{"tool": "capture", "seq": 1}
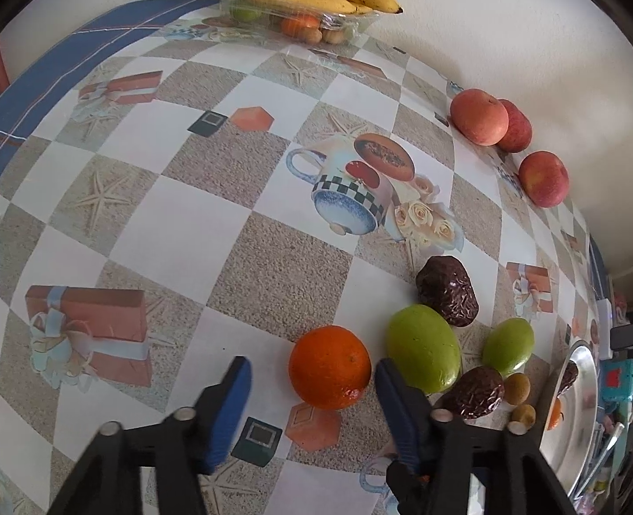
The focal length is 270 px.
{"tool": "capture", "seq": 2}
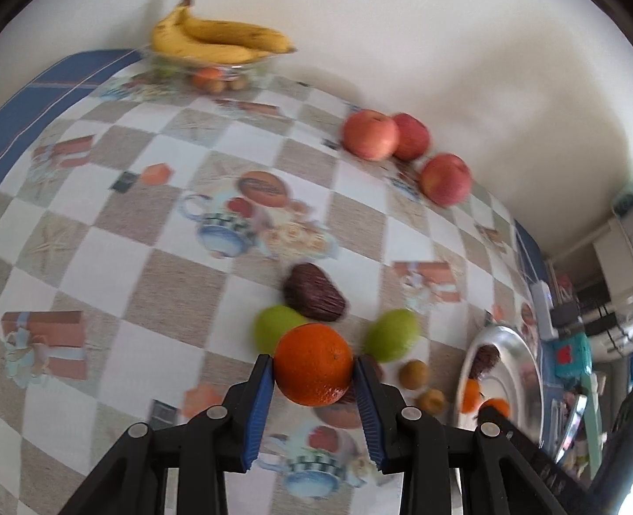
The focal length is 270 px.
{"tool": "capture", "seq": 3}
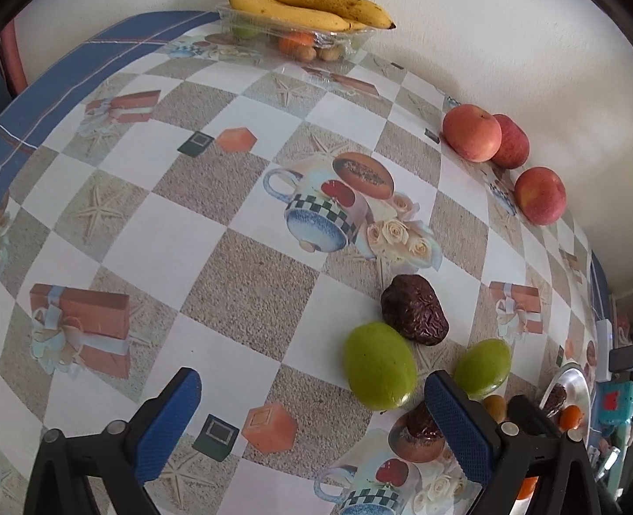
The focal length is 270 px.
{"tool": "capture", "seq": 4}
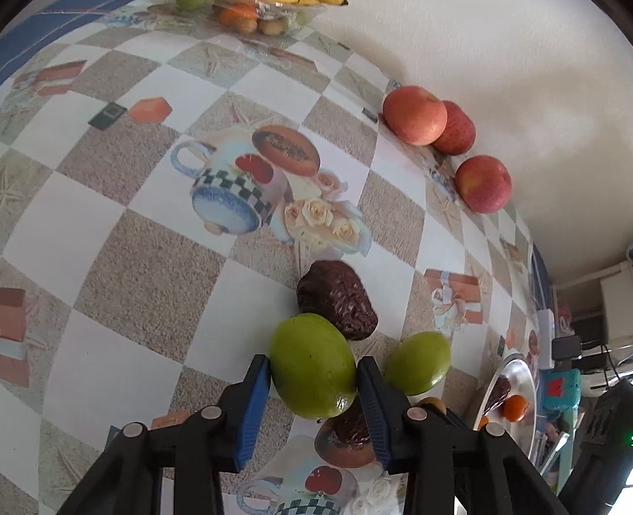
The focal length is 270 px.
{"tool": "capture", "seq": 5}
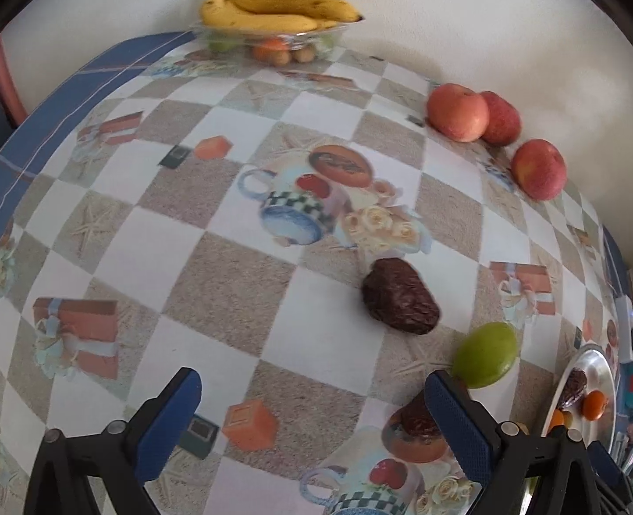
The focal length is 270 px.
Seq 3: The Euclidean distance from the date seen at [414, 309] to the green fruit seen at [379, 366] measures 4.0 centimeters.
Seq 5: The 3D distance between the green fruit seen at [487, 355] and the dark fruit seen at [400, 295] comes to 6.8 centimeters.
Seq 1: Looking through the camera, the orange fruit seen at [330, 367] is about 10.4 centimeters away.
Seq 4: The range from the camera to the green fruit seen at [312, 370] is 9.9 centimeters.
